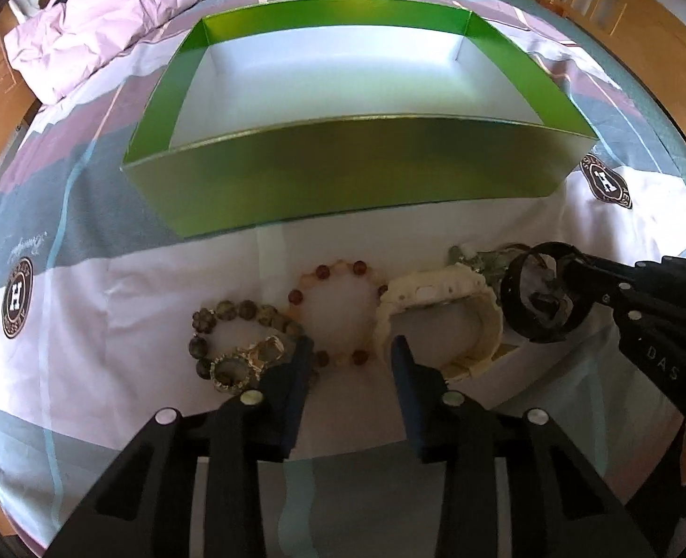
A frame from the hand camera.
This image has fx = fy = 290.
Query: What is the distance between the camera and the point at (x=309, y=171) in centimetres? A rough figure will do.
Result: Looks like 13 cm.
Query: What is the distance between the camera and the point at (x=449, y=154) in centimetres? A rough figure will do.
Result: Looks like 13 cm.
Query: What is the distance between the camera and the point at (x=371, y=502) in centimetres? A rough figure will do.
Result: Looks like 12 cm.
Query: What is the distance between the camera and the point at (x=167, y=351) in centimetres? A rough figure will do.
Result: Looks like 14 cm.
Query: What is the distance between the camera and the point at (x=380, y=78) in centimetres? A rough figure will do.
Result: Looks like 22 cm.
Query: What is the distance between the camera and the point at (x=244, y=304) in centimetres? A rough figure will do.
Result: Looks like 15 cm.
Query: Estimate depth: the point at (x=220, y=346). I need it in centimetres. A rough figure will do.
Result: 14 cm.
Query: Find the distance between the point at (x=220, y=346) and the point at (x=371, y=502). I need it in centimetres. A rough figure will do.
Result: About 12 cm apart.
